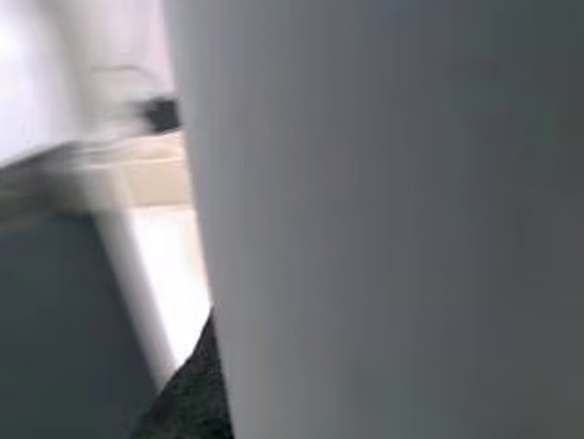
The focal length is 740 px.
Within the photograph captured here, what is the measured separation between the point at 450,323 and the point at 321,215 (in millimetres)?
12

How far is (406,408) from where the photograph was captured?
2.15 inches

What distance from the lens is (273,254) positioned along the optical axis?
5.5cm

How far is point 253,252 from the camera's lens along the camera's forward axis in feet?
0.183

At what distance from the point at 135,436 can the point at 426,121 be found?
45mm

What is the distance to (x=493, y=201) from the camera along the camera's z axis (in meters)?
0.046

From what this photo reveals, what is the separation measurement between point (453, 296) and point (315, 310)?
11 millimetres

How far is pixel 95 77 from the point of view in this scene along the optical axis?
18.70 inches

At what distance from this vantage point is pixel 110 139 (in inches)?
19.33

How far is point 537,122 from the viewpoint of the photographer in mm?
43

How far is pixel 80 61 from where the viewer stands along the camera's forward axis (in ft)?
1.540

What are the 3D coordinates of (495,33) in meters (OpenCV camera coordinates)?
(0.012, -0.011, 0.041)

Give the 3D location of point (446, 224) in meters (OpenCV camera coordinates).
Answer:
(0.010, 0.000, 0.047)

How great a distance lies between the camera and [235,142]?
0.173 ft

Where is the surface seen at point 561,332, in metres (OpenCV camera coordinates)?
(0.018, 0.008, 0.049)

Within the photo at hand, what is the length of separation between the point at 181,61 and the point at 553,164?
1.10 inches
